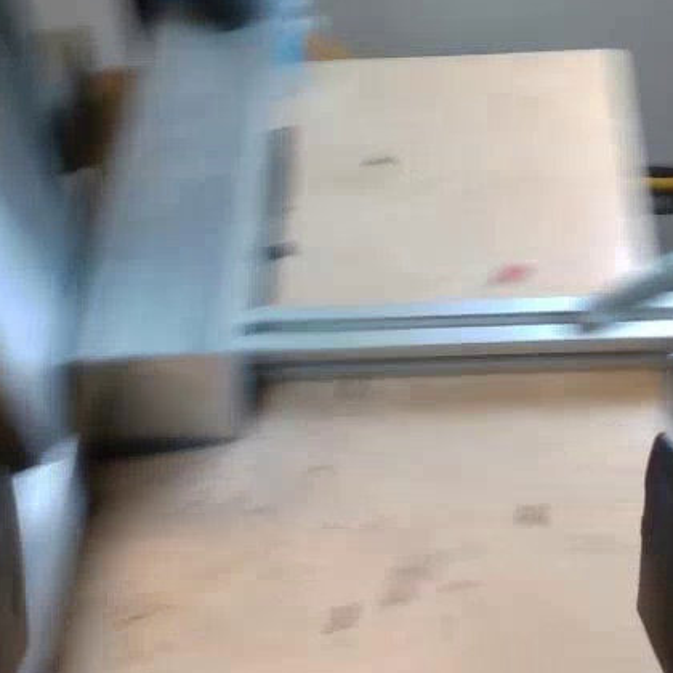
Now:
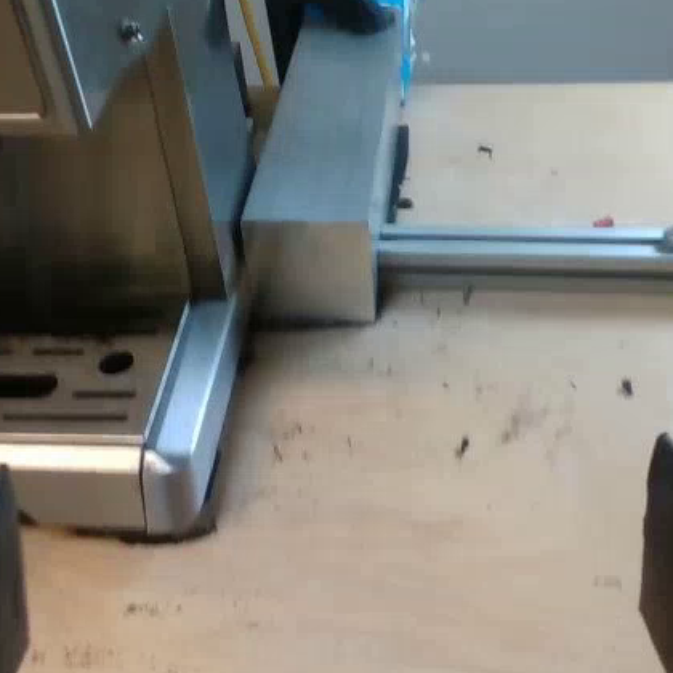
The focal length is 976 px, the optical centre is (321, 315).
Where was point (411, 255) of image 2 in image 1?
[288, 352]
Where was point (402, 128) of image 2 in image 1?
[283, 134]
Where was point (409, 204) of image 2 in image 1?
[292, 250]
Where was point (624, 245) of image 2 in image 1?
[536, 324]
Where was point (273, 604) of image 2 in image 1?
out of view
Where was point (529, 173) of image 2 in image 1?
[430, 198]
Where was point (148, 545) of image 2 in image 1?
out of view
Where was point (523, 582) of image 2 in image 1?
out of view
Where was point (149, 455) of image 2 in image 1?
out of view
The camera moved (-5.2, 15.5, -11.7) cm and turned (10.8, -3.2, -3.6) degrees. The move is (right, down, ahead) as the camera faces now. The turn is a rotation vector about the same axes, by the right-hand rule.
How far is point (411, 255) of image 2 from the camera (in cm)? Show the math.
Same point in image 1: (288, 352)
Lens distortion: small
Corrected for the turn = (288, 352) rotated by (-10.8, 3.2, 3.6) degrees = (334, 539)
Parallax in y = 539 - 255 = 284 px
Pixels from centre = 539 - 315 = 224 px
Depth = (focal length * move down - pixels from centre * move ahead) / parallax = (976 * 15.5 - 224 * (-11.7)) / 284 = (15128 - (-2620.8)) / 284 = 17748.8 / 284 = 62.5 cm
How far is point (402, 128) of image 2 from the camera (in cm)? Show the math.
Same point in image 1: (283, 134)
Lens distortion: small
Corrected for the turn = (283, 134) rotated by (-10.8, 3.2, 3.6) degrees = (343, 320)
Parallax in y = 320 - 128 = 192 px
Pixels from centre = 320 - 315 = 5 px
Depth = (focal length * move down - pixels from centre * move ahead) / parallax = (976 * 15.5 - 5 * (-11.7)) / 192 = (15128 - (-58.5)) / 192 = 15186.5 / 192 = 79.1 cm
